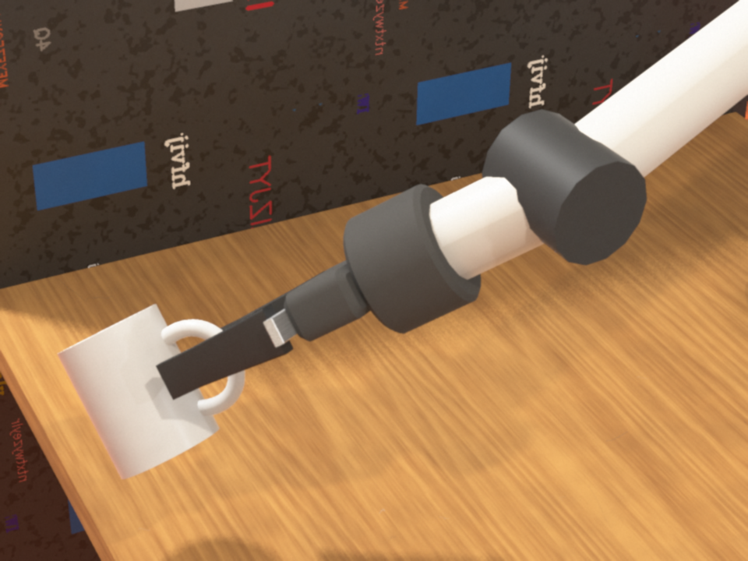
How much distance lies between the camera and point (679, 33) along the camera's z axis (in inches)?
59.52

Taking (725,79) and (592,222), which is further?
(725,79)

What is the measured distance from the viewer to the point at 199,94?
132.2 centimetres

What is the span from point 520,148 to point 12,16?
0.462 m

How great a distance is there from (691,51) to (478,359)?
0.354m

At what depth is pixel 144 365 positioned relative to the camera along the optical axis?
39.47 inches

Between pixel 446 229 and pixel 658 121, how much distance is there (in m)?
0.130

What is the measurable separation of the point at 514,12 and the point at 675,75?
18.51 inches

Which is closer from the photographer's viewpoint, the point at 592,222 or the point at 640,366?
the point at 592,222

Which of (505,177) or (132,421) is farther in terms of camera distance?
(132,421)

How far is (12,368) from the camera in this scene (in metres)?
1.246

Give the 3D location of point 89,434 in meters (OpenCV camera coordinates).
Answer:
(-0.193, 0.105, 1.183)

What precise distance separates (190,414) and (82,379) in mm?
66

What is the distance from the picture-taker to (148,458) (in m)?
1.003

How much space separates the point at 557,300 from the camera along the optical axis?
4.358ft

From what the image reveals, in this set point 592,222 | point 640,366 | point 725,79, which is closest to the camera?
point 592,222

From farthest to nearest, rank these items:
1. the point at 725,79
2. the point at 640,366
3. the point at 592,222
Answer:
the point at 640,366 → the point at 725,79 → the point at 592,222

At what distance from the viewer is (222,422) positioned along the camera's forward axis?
3.924 ft

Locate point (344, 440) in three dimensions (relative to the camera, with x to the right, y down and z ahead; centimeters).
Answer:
(-2.0, 10.9, 118.2)

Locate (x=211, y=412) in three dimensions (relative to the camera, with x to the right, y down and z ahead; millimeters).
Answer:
(-95, 77, 1017)

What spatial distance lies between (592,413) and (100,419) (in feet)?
1.214

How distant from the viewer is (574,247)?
0.910 metres

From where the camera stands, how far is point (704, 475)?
1.156 m
